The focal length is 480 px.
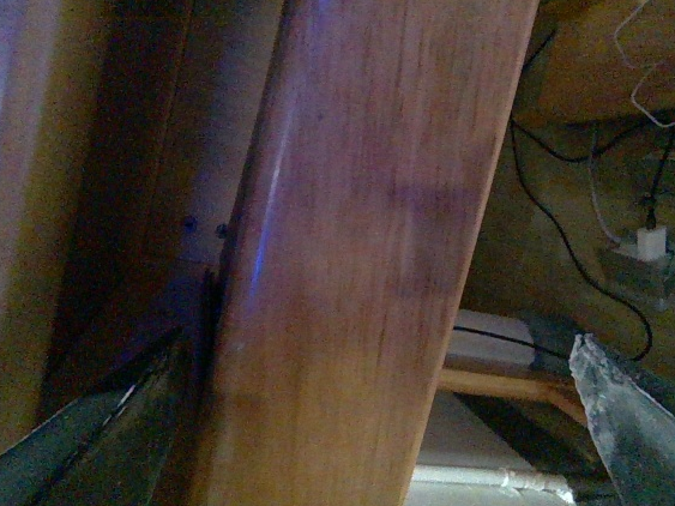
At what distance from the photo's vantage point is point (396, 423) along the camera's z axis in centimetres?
9.7

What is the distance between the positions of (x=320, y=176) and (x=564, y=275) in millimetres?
936

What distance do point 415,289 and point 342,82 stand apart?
0.134ft

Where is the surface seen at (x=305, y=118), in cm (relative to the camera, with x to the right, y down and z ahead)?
(-0.6, -2.4, 8.4)

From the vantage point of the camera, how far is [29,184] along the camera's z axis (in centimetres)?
7.3

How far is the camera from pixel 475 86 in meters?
0.089

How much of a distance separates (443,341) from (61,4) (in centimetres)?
8.7

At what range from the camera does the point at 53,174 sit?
76mm

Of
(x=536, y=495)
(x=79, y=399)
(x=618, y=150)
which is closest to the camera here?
(x=79, y=399)

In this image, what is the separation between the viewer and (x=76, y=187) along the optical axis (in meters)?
0.083

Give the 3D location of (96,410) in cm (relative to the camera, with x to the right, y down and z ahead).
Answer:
(-3.7, 2.4, 7.4)

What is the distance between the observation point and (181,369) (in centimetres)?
9.7

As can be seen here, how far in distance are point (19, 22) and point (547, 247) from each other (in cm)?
101.9

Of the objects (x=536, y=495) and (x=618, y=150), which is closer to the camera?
(x=536, y=495)

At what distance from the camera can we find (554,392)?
72.7cm

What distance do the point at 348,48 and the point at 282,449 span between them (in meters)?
0.076

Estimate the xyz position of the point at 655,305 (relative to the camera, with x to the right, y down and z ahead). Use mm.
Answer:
(488, 80, 730)

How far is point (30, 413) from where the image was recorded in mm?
86

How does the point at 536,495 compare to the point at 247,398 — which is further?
the point at 536,495

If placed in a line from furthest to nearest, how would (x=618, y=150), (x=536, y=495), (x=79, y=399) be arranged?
1. (x=618, y=150)
2. (x=536, y=495)
3. (x=79, y=399)

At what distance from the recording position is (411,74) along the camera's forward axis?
0.086 meters

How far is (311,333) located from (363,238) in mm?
21

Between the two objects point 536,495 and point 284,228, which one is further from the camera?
point 536,495
